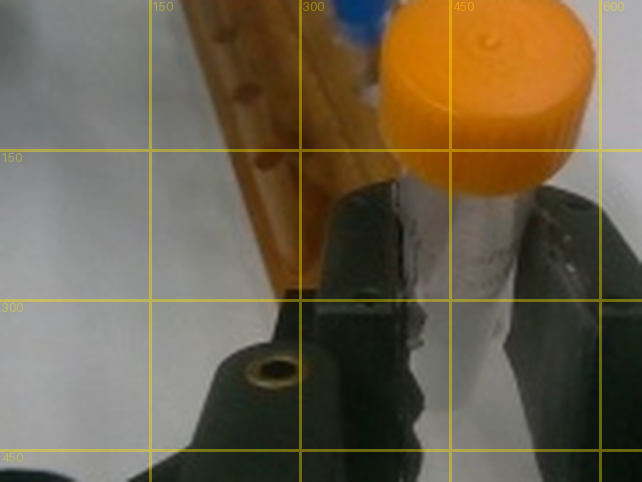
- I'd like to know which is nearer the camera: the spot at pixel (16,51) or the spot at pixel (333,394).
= spot at pixel (333,394)
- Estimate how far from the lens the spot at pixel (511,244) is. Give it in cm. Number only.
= 8.8
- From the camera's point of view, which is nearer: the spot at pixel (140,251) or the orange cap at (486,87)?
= orange cap at (486,87)
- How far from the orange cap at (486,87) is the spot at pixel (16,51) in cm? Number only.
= 38.4
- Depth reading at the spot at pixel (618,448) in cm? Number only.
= 7.7
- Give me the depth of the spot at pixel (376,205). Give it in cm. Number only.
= 9.6
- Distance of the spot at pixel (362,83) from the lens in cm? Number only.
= 22.7
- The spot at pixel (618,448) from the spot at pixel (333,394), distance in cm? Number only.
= 3.1
